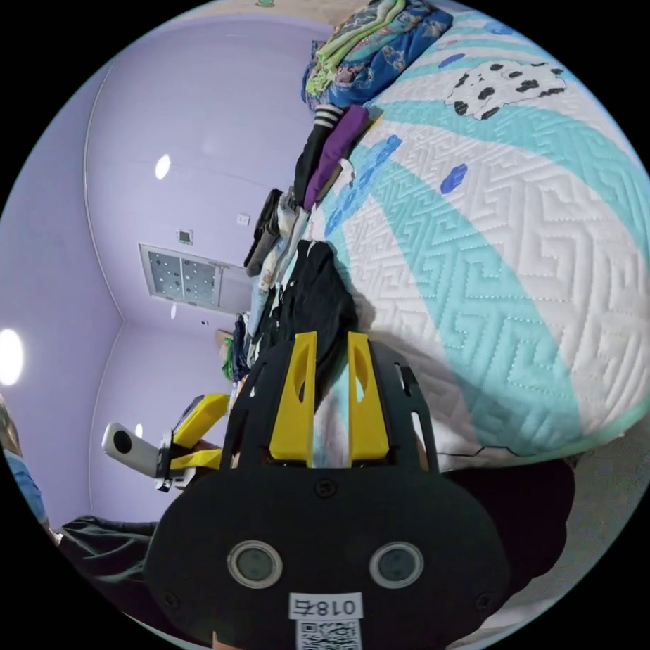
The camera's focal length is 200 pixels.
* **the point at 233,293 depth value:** 1.897 m
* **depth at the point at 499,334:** 0.068 m
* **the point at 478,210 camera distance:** 0.086 m
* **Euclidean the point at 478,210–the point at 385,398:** 0.119 m
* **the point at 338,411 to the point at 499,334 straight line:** 0.152 m
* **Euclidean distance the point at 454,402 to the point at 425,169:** 0.199 m
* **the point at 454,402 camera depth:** 0.083 m
